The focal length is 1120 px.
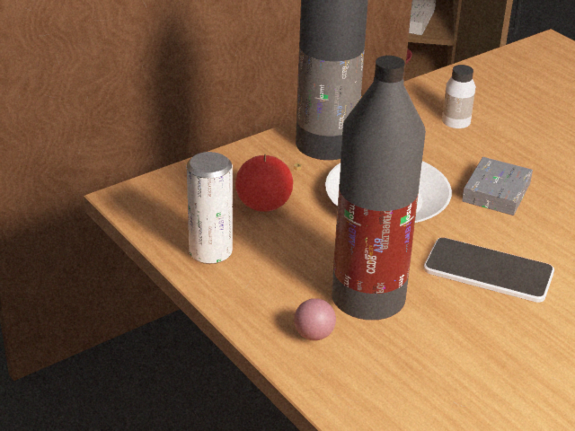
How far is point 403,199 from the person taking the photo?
3.928 feet

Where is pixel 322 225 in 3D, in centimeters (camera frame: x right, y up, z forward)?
(4.4, -1.3, 143.5)

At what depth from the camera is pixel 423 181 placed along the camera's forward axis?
4.933 ft

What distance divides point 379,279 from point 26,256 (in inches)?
34.67

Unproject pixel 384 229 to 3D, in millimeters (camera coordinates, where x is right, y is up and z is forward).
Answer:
(105, -15, 1212)

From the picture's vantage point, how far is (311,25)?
1452 millimetres

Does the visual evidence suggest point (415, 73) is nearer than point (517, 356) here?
No

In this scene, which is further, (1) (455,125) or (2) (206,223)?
(1) (455,125)

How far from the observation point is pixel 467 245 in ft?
4.579

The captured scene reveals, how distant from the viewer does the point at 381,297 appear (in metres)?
1.270

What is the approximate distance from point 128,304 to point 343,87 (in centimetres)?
83.0

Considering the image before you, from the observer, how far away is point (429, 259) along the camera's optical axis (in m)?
1.370

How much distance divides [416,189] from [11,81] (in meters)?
0.804

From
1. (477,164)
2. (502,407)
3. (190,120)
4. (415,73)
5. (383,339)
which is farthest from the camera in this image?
(415,73)

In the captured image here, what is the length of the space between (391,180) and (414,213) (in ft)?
0.236

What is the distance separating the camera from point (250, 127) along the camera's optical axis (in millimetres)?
2108

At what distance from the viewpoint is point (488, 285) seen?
1.335 metres
